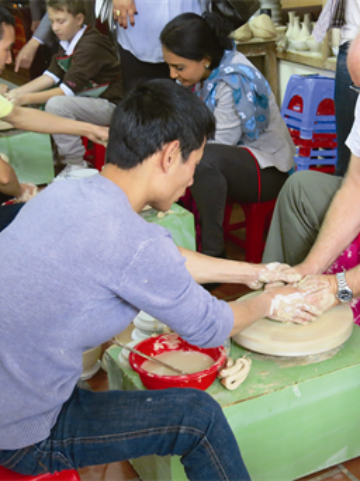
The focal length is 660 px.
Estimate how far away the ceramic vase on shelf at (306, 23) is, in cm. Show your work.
Edges: (308, 13), (306, 36)
Physical size ≈ 17.8 cm
Size in pixels = √((308 - 306)² + (36 - 13)²) = 23 px
Distance from the camera = focal length × physical size / size in pixels = 660 × 17.8 / 23 = 510.8 cm
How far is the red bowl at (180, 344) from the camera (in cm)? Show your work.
Edges: (128, 357), (226, 359)
Physical size ≈ 27.8 cm
Size in pixels = √((226 - 128)² + (359 - 357)²) = 98 px
Distance from the camera = focal length × physical size / size in pixels = 660 × 27.8 / 98 = 187.2 cm
